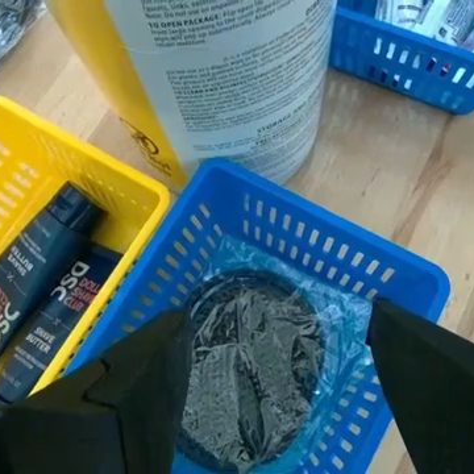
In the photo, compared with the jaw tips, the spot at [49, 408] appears lower.
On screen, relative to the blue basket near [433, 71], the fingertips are lower.
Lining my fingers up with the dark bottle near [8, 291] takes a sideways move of 13.0 cm to the left.
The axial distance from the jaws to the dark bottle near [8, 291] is 10.0 cm.
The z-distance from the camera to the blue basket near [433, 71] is 21.3 cm.
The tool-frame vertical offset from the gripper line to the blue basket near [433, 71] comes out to 6.3 cm up.
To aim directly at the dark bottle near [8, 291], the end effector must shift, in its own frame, down.
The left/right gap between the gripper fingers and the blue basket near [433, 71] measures 8.7 cm to the right.
